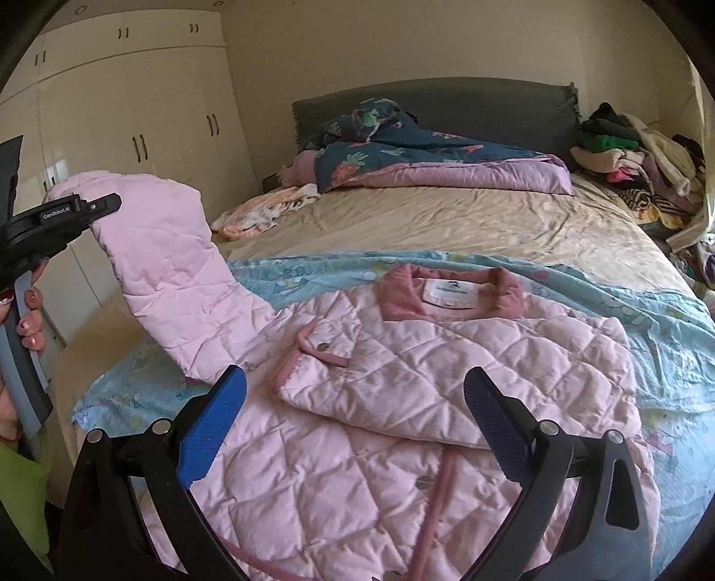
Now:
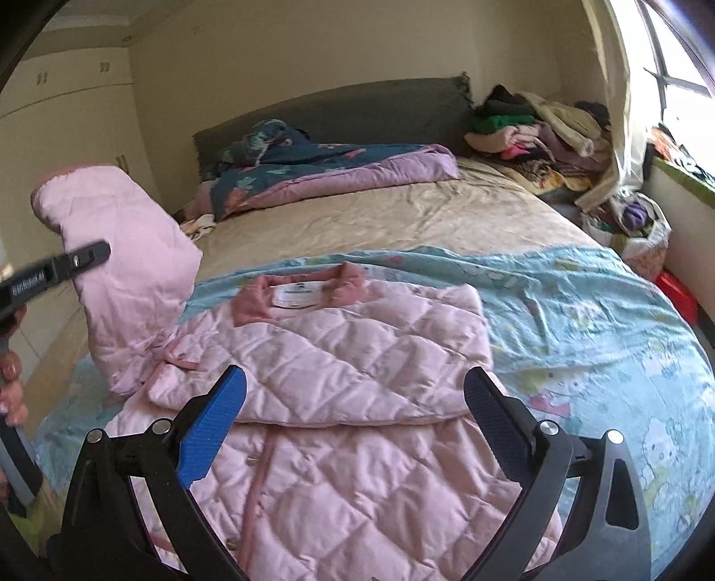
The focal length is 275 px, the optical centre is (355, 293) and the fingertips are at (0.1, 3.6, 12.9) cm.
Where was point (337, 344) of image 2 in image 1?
[519, 362]
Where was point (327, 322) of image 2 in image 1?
[506, 334]
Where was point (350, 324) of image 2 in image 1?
[529, 341]
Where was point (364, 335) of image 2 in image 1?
[545, 356]
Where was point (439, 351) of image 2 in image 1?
[606, 382]
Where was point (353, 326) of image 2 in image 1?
[533, 344]
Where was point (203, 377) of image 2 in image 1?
[360, 379]
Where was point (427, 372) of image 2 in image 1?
[599, 402]
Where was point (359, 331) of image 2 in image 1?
[540, 350]
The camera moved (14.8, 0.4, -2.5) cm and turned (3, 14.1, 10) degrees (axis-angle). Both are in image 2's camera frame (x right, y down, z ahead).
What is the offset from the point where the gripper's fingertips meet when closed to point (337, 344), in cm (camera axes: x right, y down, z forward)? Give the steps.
In image 1: (519, 362)
Lens distortion: too large to triangulate
Estimated depth ≈ 31.7 cm
Right of the camera ≈ -2.2 cm
Down from the camera ≈ 6.0 cm
From the fingertips = (right, down, depth) - fingertips = (-2.2, 6.0, 31.7) - (0.1, 3.6, 12.9) = (-2.3, 2.4, 18.8) cm
Between the fingers? no
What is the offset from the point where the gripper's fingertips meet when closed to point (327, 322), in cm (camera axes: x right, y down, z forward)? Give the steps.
In image 1: (506, 334)
Lens distortion: too large to triangulate
Estimated depth ≈ 34.9 cm
Right of the camera = (x - centre x) * depth / focal length = (327 - 355) * 34.9 / 275 = -3.6 cm
Down from the camera = (y - centre y) * depth / focal length = (322 - 293) * 34.9 / 275 = 3.7 cm
From the fingertips = (right, down, depth) - fingertips = (-3.6, 3.7, 34.9) - (0.1, 3.6, 12.9) = (-3.7, 0.1, 22.0) cm
Between the fingers? no
